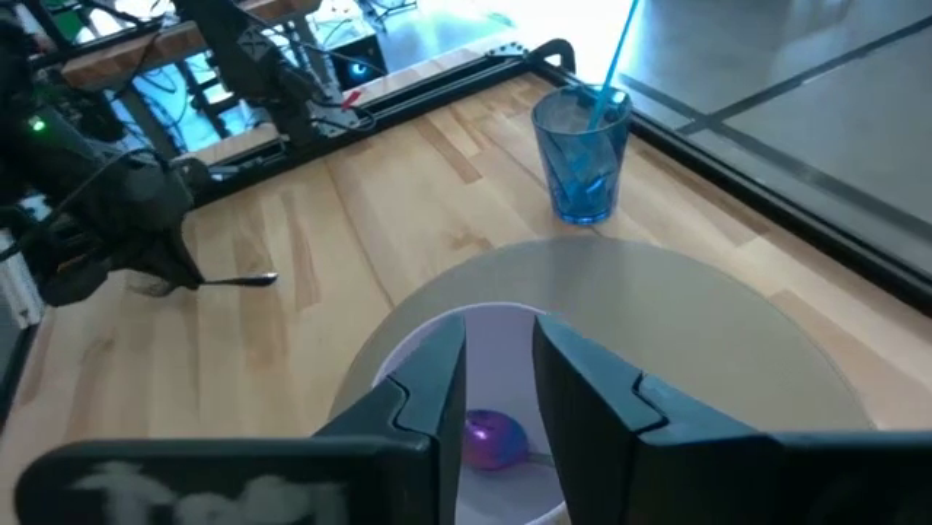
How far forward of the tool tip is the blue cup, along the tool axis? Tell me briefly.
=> Around 0.328 m forward.
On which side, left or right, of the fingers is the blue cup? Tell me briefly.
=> My answer: right.
